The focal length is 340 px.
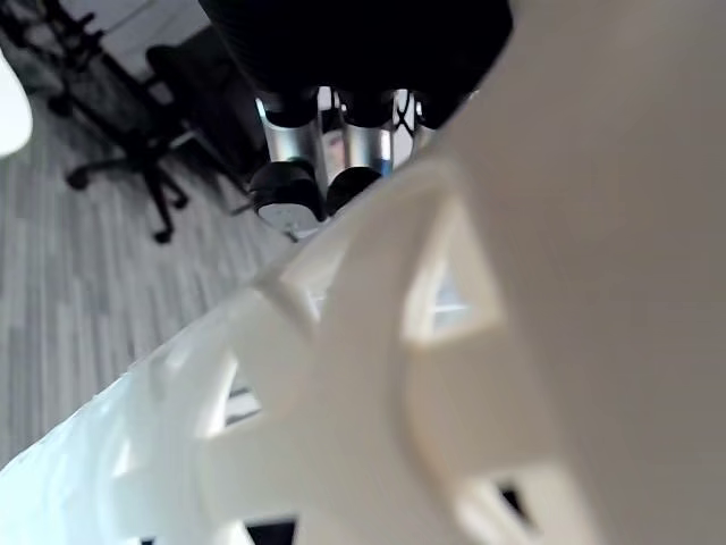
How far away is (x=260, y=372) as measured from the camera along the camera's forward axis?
7.0 cm

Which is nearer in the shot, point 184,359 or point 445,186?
point 445,186

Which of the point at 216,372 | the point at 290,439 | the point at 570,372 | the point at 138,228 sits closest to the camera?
the point at 570,372

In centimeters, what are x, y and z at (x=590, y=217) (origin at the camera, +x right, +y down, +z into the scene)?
(3.2, -1.0, 5.0)

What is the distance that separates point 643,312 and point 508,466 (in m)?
0.046

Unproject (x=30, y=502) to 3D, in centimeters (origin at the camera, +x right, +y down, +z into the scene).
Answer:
(-12.0, 7.7, 11.8)

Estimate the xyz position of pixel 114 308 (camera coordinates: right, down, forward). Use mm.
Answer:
(-819, 79, 1094)

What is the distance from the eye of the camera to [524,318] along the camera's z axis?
71 mm

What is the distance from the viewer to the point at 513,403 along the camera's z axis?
0.074 meters

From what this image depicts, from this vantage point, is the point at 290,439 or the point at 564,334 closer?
the point at 564,334

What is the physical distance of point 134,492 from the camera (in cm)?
7.5

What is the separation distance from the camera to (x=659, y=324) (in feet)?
0.200

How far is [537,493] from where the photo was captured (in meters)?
0.074

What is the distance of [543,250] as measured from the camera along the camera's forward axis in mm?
54

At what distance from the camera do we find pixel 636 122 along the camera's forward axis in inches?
1.75

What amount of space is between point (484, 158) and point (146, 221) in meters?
1.744

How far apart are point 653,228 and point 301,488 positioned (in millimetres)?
112

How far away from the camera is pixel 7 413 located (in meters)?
0.697

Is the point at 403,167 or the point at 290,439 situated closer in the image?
the point at 403,167

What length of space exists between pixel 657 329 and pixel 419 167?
0.052 metres

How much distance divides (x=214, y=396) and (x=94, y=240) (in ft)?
4.663

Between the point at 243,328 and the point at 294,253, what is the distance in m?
0.020

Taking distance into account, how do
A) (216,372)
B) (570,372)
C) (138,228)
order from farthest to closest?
(138,228), (216,372), (570,372)
